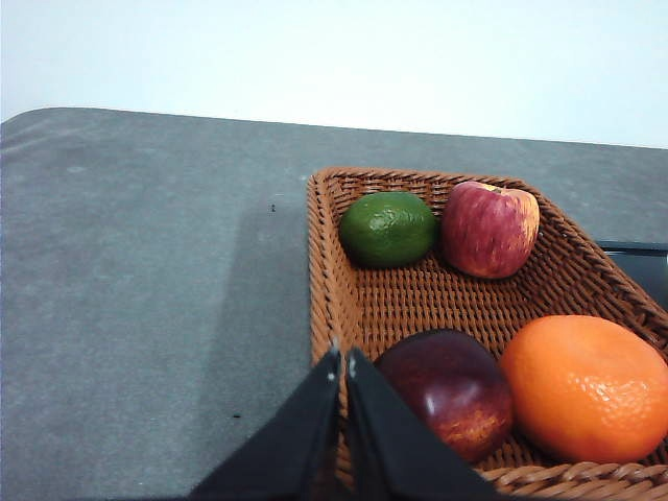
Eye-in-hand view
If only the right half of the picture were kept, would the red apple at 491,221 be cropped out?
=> no
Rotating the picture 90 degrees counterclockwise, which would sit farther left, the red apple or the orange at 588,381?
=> the red apple
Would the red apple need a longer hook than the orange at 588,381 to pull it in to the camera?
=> yes
